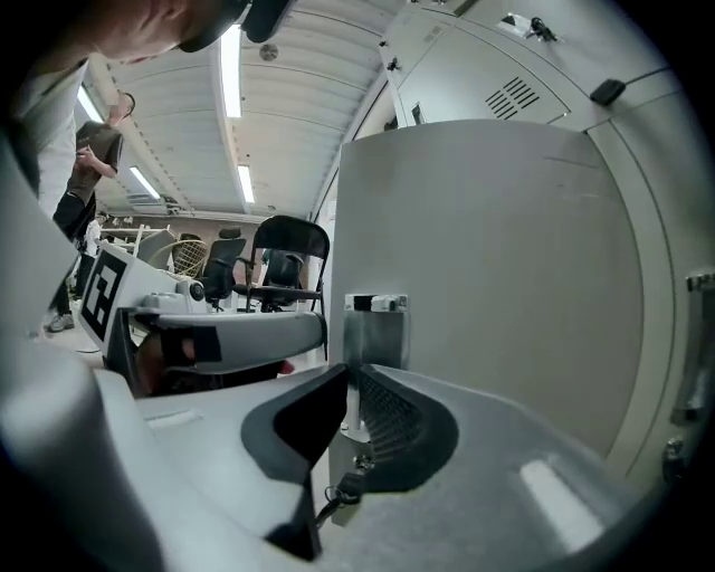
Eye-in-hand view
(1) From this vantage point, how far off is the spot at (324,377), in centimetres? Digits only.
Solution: 9.0
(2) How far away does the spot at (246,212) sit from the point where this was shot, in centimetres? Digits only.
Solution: 391.9
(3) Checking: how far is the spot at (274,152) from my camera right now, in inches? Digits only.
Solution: 91.5
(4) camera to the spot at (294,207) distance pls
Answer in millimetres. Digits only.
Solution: 4110
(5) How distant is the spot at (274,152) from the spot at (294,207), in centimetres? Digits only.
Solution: 181.5
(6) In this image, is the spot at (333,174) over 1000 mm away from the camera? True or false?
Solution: True
